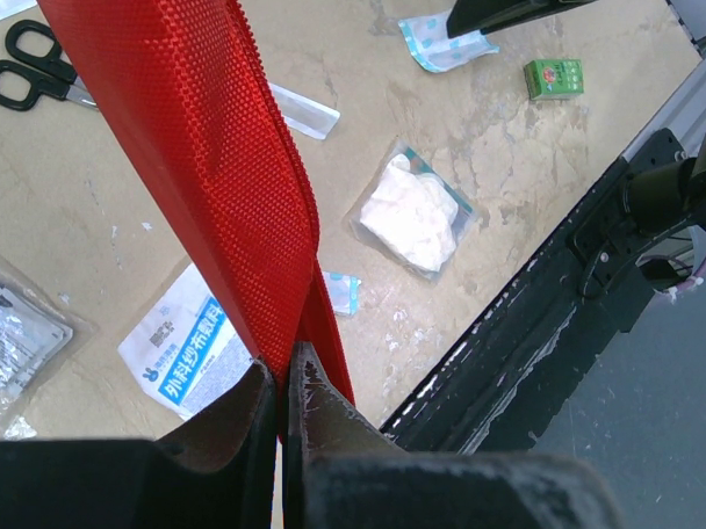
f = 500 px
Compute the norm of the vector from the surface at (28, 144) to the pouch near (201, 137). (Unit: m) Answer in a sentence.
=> The vector from the surface at (28, 144) to the pouch near (201, 137) has a length of 0.296 m.
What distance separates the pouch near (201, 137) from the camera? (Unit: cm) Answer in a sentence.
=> From where the picture was taken, the pouch near (201, 137) is about 8.8 cm away.
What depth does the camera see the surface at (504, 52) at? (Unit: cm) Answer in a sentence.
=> The range from the camera to the surface at (504, 52) is 49.4 cm.
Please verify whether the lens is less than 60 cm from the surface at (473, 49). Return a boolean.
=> True
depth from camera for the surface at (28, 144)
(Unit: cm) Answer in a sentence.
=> The range from the camera to the surface at (28, 144) is 31.2 cm.
